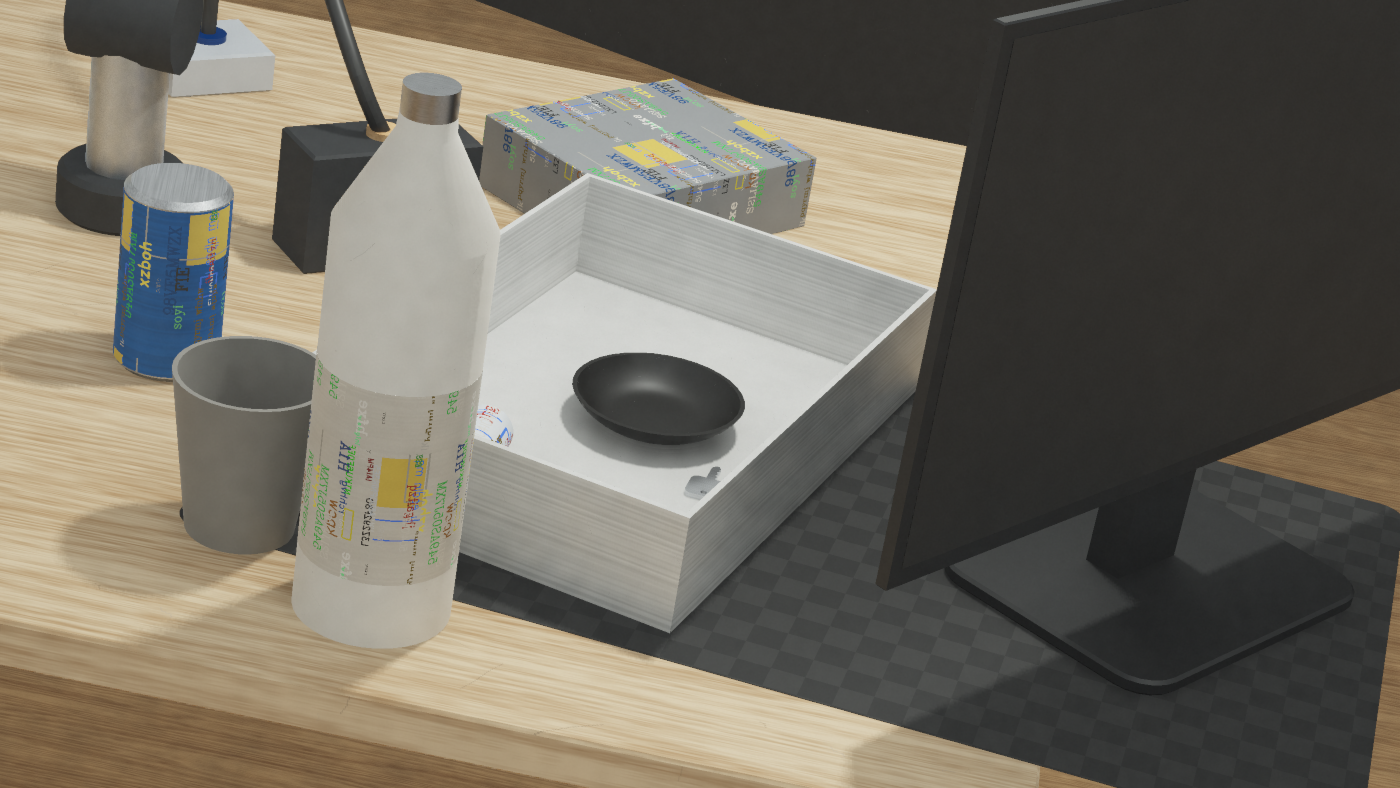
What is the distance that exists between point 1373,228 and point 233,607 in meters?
0.713

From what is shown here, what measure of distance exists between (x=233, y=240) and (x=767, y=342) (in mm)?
371

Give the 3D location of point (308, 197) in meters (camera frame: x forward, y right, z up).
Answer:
(1.963, -0.260, 0.130)

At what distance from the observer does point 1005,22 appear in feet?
4.693

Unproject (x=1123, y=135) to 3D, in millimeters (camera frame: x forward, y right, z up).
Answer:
(1543, 221, 135)

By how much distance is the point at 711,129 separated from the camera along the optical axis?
85.66 inches

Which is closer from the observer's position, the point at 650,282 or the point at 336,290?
the point at 336,290

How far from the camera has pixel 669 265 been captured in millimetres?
2015

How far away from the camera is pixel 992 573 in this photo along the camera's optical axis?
5.745 ft

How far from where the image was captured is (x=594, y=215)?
202.7 cm

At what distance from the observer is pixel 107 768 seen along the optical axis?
3.047 meters

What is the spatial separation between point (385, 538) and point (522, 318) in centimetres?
42.8

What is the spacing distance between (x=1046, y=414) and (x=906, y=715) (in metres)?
0.181

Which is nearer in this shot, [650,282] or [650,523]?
[650,523]

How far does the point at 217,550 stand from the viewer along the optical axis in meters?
1.662

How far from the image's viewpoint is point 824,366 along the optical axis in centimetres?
197.7

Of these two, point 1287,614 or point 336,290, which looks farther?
point 1287,614
